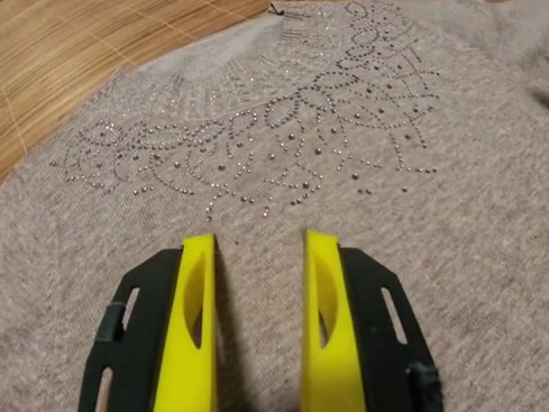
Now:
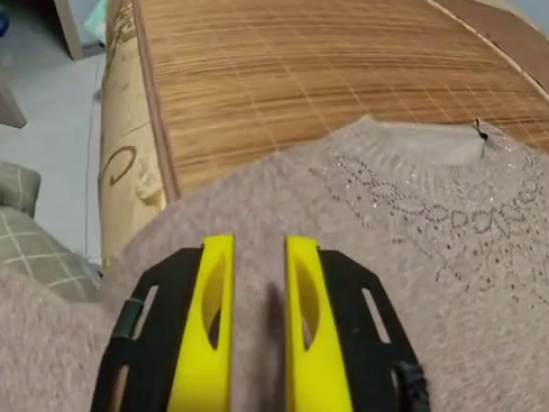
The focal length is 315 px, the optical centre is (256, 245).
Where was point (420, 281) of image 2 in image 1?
[177, 230]
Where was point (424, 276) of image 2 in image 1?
[189, 223]
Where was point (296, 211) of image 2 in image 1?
[34, 215]
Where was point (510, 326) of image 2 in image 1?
[359, 233]
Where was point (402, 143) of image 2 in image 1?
[164, 74]
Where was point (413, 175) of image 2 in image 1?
[173, 101]
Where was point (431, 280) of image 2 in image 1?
[202, 222]
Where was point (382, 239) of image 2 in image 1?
[122, 200]
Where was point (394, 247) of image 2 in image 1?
[137, 202]
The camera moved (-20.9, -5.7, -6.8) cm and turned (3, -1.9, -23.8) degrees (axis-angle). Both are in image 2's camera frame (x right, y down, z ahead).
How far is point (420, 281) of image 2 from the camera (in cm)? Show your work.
In image 1: (177, 230)
Lens distortion: too large to triangulate
Depth ≈ 29.4 cm
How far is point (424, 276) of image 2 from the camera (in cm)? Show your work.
In image 1: (189, 223)
Lens distortion: too large to triangulate
Depth ≈ 29.7 cm
